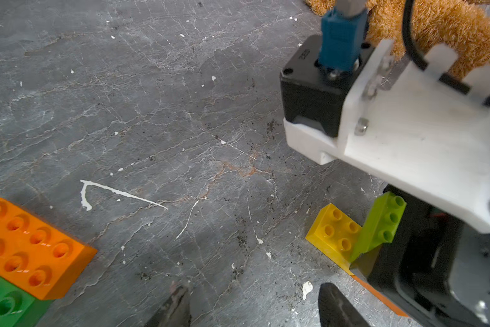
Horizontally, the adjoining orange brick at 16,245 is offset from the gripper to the left.
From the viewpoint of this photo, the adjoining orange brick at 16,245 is 13 centimetres away.
